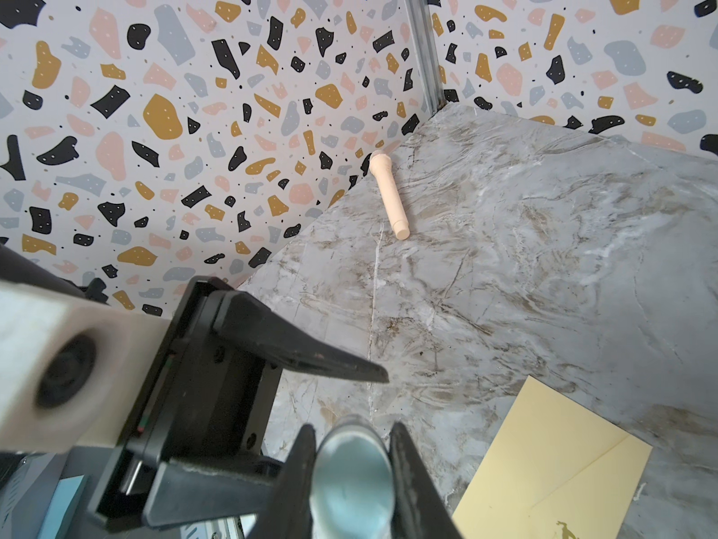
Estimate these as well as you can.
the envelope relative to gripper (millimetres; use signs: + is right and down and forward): (+203, +213, +114)
